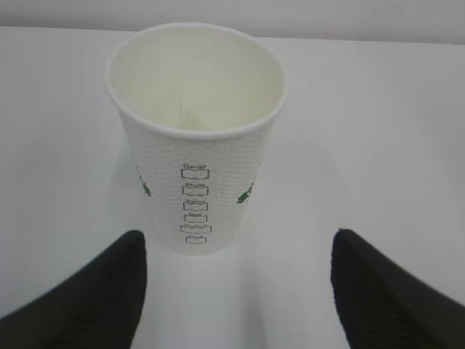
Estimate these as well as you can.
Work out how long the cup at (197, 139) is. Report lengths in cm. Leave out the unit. 11.0
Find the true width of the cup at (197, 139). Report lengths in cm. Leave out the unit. 7.2
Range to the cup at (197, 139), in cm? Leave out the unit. 13.4
